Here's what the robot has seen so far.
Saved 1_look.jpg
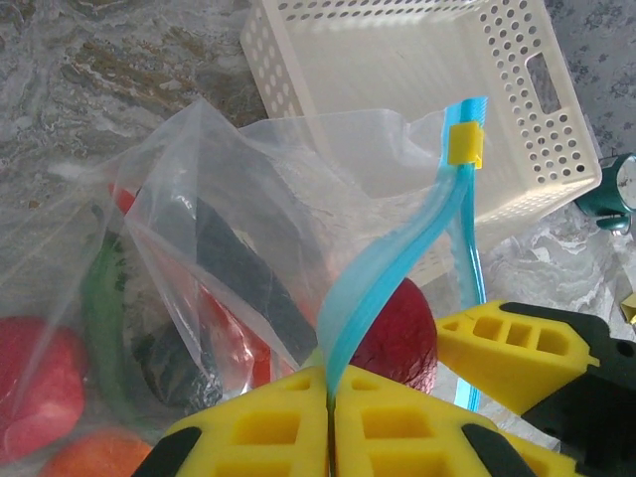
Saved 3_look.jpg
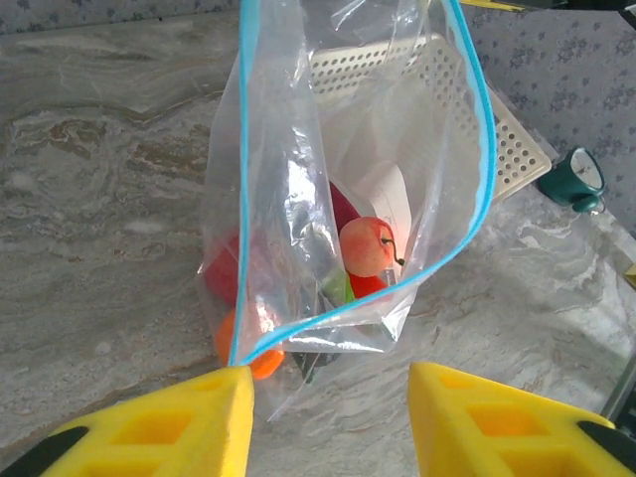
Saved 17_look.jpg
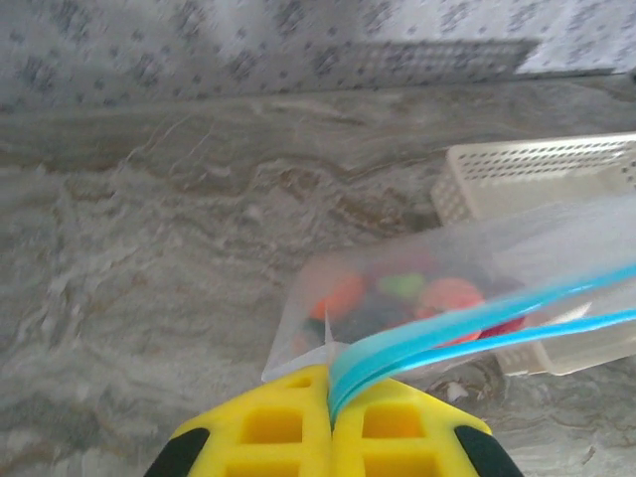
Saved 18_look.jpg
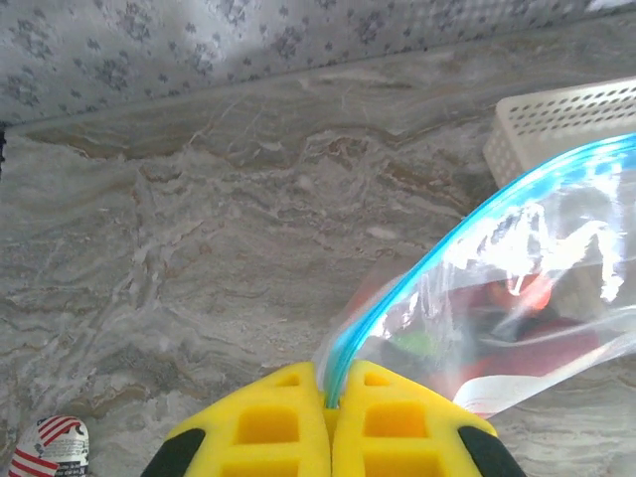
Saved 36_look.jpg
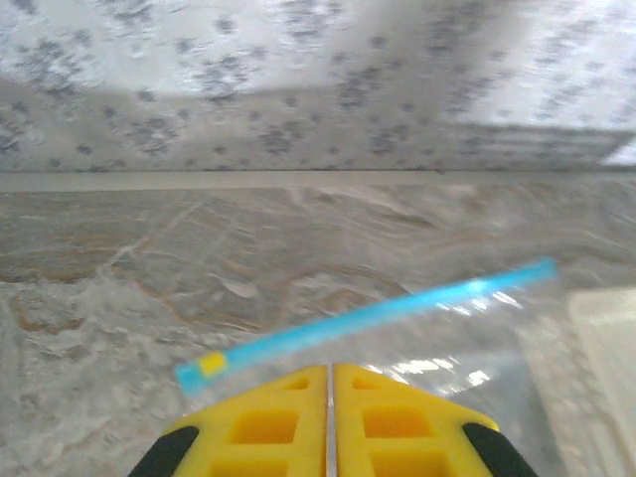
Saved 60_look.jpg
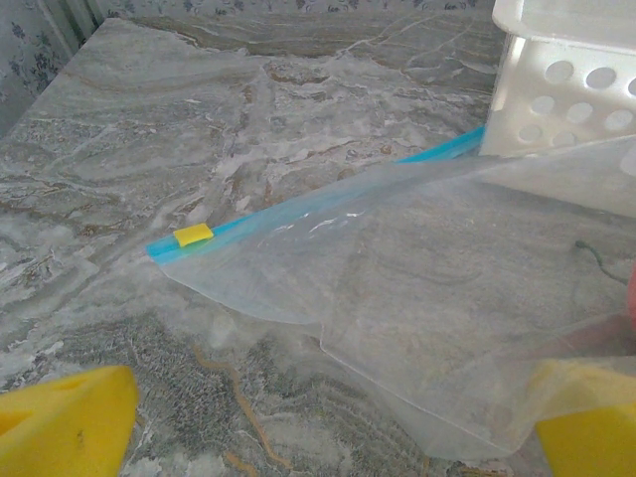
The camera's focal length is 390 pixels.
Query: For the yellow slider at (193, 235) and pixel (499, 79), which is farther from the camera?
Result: The farther one is the yellow slider at (193, 235).
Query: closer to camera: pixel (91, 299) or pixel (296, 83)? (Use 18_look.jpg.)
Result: Pixel (91, 299) is in front.
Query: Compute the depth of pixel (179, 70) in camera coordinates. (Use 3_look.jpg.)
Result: It's roughly 46.8 cm from the lens.
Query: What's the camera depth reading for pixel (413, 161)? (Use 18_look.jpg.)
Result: 48.5 cm or so.
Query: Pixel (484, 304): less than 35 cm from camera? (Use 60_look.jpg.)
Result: yes
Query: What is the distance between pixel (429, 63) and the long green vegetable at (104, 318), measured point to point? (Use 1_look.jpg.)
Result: I'd say 41.1 cm.
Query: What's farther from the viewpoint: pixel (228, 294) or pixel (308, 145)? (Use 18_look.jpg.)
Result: That would be pixel (308, 145).
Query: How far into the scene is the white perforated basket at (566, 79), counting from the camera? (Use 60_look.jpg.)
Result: It's 16.0 cm away.
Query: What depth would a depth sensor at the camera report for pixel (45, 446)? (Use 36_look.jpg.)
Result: It's about 24.9 cm away.
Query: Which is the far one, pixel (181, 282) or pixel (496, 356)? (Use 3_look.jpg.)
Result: I think pixel (496, 356).
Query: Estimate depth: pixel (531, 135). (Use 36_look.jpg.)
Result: I'd estimate 45.5 cm.
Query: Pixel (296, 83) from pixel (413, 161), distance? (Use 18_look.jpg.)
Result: Straight line: 19.8 cm.
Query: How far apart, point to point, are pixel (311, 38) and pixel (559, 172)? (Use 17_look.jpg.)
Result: My estimate is 39.3 cm.
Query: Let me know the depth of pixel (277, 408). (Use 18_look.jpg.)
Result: 7.1 cm from the camera.
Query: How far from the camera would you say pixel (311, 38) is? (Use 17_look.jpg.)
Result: Maybe 49.6 cm.
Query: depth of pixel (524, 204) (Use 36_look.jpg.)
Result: The camera is 46.9 cm from pixel (524, 204).
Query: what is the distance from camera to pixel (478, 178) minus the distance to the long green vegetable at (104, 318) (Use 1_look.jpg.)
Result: 18.8 cm, approximately.
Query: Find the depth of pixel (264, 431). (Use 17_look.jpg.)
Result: 7.2 cm, roughly.
